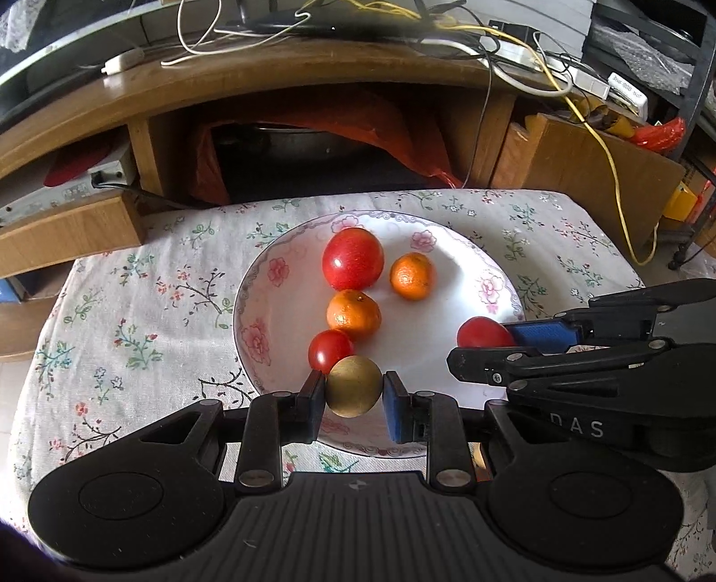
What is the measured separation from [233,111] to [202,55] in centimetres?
7.9

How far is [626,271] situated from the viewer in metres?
0.272

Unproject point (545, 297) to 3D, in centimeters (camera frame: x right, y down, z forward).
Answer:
(16.2, -0.4, 25.6)

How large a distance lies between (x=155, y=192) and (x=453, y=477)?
1.129 feet

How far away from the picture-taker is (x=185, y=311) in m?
0.224

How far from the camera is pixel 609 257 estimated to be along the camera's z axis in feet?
0.938

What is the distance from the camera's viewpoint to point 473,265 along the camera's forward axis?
23.8 cm

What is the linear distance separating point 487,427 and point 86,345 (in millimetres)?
264

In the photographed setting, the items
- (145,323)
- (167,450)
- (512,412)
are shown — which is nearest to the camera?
(167,450)

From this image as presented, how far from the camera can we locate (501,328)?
17.3cm

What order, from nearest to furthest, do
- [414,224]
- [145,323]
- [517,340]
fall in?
[517,340] → [145,323] → [414,224]

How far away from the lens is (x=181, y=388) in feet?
0.610

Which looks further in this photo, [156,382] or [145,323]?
[145,323]

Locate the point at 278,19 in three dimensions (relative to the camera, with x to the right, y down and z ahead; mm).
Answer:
(-101, -359, 304)

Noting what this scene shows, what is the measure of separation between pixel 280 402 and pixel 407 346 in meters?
0.128

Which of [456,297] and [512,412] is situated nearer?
[512,412]

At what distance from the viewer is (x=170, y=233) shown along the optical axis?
276mm

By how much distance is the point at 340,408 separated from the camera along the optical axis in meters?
0.140

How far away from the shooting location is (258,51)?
9.69 inches

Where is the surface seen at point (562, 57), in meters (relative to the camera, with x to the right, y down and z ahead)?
(0.393, -0.468, 0.419)

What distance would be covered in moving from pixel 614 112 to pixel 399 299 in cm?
40.6

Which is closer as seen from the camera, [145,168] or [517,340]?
[517,340]

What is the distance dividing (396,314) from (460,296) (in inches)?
2.02
